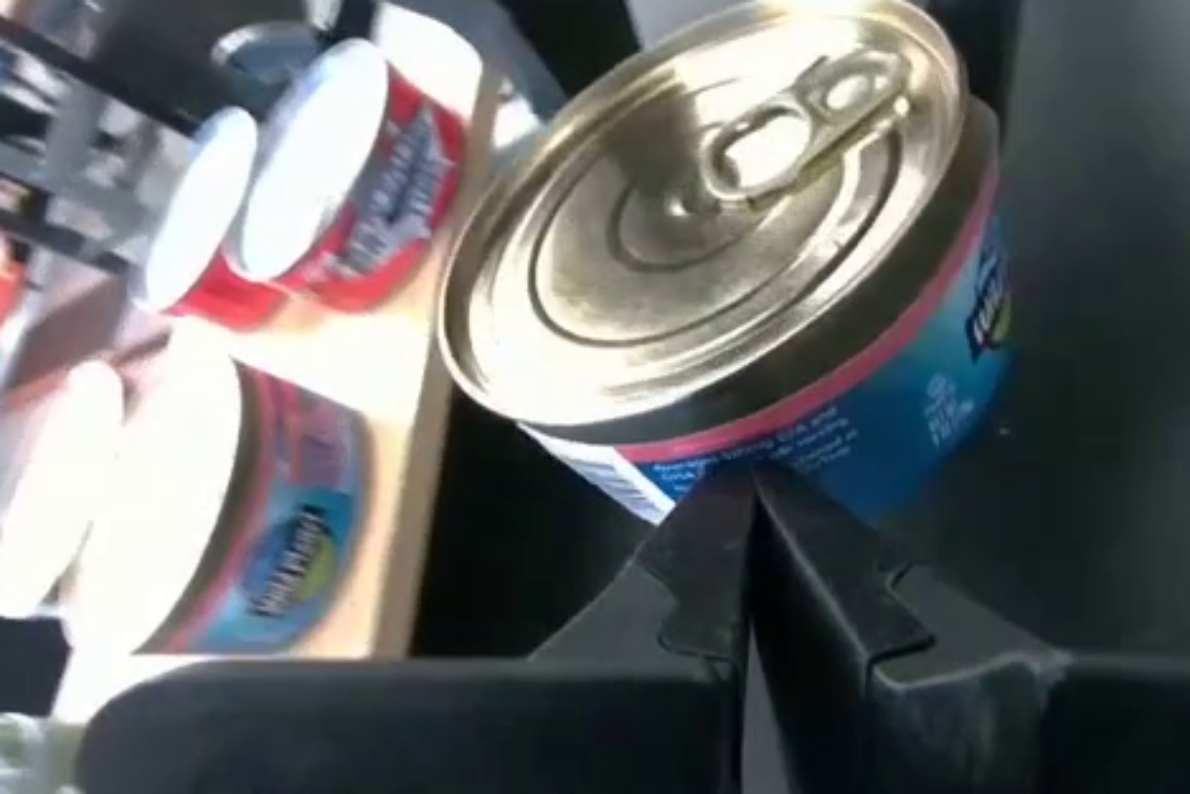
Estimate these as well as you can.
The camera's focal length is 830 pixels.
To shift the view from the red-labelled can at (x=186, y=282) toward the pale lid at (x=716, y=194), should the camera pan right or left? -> right
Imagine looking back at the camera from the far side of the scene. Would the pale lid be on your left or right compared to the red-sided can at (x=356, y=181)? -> left
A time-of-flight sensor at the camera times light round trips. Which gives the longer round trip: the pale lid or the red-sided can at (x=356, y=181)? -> the red-sided can
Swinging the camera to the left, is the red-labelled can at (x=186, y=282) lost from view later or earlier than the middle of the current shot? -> later
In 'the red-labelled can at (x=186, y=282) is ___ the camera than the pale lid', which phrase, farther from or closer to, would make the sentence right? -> farther from
